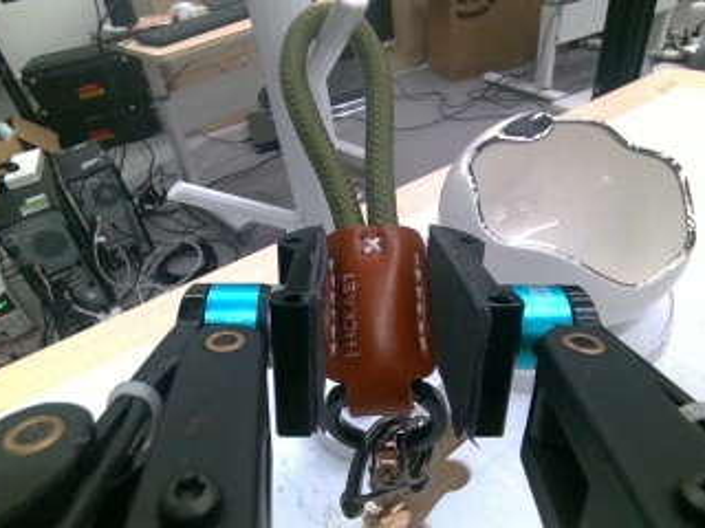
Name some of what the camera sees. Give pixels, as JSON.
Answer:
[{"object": "clasp", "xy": [382, 438]}]

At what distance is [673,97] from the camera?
0.559 metres

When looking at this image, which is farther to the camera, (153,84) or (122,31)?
(153,84)

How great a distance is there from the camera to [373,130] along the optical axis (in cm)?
12.2

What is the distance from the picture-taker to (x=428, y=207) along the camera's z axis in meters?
0.441

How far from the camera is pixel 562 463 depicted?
7.2 centimetres

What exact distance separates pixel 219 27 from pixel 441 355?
1496 millimetres

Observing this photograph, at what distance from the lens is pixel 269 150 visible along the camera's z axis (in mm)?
2107

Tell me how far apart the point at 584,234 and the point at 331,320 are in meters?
0.269

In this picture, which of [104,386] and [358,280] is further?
[104,386]

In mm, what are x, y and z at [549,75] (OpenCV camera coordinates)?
(889, -851, 2184)

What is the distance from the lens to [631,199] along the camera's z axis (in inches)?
11.66

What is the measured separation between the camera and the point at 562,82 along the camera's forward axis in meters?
2.279

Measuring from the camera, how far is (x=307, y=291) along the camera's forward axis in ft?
0.265

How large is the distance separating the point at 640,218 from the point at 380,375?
0.266 metres

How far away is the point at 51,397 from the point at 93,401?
0.038m

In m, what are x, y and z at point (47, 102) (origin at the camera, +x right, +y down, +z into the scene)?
(-1.446, -0.767, 2.198)

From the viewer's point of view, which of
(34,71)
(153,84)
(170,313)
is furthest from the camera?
(34,71)
